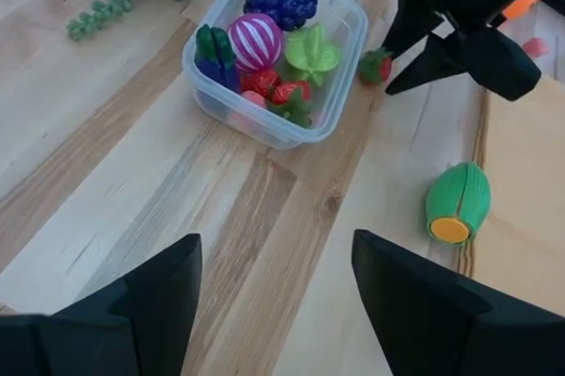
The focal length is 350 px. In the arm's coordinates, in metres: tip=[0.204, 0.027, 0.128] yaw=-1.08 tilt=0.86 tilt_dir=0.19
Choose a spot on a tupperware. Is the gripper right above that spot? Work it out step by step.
Tupperware: at (274, 122)
Where the gripper would land: (192, 305)
Gap right in the picture: about 0.040 m
Gap up in the picture: about 0.116 m
Picture right, in the arm's axes = (cos(yaw), sin(yaw)) = (cos(-1.08), sin(-1.08)) = (0.471, -0.882)
Picture up, in the arm's axes = (-sin(yaw), cos(yaw)) = (0.882, 0.471)
Move = gap right * picture right + gap up * picture up = 0.040 * (0.471, -0.882) + 0.116 * (0.882, 0.471) = (0.121, 0.019) m
Target = tip + move = (0.204, 0.027) + (0.121, 0.019) = (0.325, 0.046) m
Distance to move = sqrt(0.121^2 + 0.019^2) = 0.122 m
Lined up (within 0.02 m)? 0.122 >= 0.02, so no
